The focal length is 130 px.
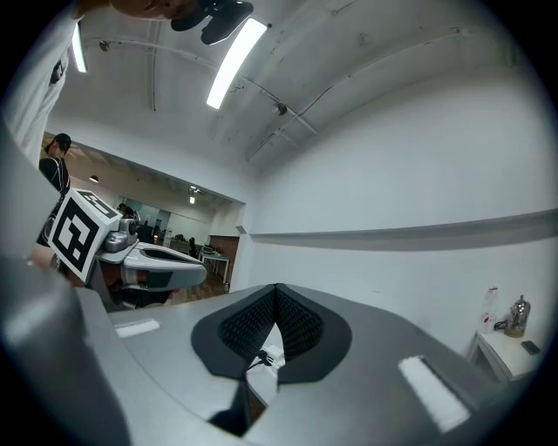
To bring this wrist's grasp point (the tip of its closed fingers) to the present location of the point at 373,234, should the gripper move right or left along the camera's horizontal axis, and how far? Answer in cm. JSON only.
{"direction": "right", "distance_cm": 87.5}

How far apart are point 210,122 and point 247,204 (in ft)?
6.41

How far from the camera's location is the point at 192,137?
230.8cm

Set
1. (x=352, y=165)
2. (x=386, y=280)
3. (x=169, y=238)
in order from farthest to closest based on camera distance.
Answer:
(x=169, y=238) → (x=352, y=165) → (x=386, y=280)

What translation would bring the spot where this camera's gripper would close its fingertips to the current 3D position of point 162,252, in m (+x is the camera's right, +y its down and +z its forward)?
(-0.166, -0.005, 0.049)

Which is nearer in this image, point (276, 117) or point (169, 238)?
point (276, 117)

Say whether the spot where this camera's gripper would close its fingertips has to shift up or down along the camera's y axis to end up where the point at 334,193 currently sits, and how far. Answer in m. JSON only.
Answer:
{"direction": "up", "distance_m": 0.342}

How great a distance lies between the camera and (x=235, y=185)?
9.459 feet

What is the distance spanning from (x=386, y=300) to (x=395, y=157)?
4.004 feet

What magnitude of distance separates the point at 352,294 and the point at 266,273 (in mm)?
1508

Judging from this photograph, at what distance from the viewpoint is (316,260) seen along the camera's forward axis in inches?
58.74

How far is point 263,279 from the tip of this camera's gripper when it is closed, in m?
2.35

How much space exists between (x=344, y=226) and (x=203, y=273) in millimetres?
1238

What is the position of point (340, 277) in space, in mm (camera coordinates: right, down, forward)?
(616, 573, 1186)

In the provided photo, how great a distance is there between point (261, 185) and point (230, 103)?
1820mm

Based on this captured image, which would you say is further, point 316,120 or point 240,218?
point 240,218

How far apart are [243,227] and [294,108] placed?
246.4 centimetres

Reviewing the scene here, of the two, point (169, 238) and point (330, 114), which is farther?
point (169, 238)

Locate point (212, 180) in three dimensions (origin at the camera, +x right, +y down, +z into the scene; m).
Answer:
(-1.422, -0.847, 2.573)

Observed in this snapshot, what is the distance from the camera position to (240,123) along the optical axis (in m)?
2.13

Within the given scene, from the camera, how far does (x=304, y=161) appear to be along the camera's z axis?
1956 millimetres

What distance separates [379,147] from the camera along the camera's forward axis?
101.2 cm

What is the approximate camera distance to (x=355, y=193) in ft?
3.77

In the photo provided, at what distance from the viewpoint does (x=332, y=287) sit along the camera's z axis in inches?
47.54

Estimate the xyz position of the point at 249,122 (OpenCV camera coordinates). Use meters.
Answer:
(-0.545, -1.835, 2.098)

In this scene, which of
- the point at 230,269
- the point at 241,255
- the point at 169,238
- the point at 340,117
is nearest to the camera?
the point at 340,117

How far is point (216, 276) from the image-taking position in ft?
14.27
